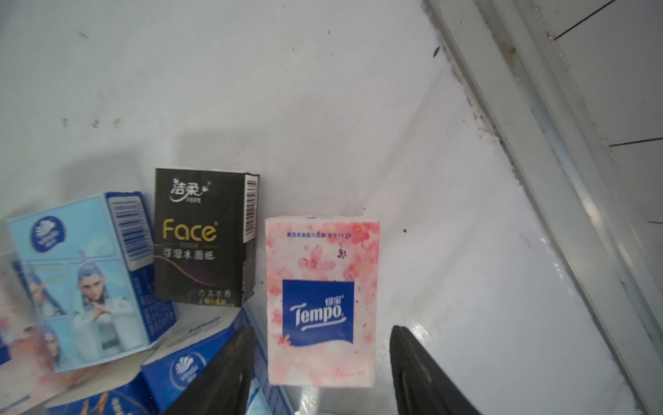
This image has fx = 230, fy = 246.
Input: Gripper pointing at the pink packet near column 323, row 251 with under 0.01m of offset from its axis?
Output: nope
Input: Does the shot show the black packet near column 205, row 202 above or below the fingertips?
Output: above
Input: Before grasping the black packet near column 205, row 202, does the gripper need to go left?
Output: yep
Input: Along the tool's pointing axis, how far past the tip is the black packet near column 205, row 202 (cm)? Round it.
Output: 3cm
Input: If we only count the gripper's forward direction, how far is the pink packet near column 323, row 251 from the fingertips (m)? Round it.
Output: 0.02m
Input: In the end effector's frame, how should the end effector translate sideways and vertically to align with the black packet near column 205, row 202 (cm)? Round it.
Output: left by 6cm, up by 4cm
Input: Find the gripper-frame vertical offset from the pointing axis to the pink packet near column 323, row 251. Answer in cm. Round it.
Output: up by 3cm
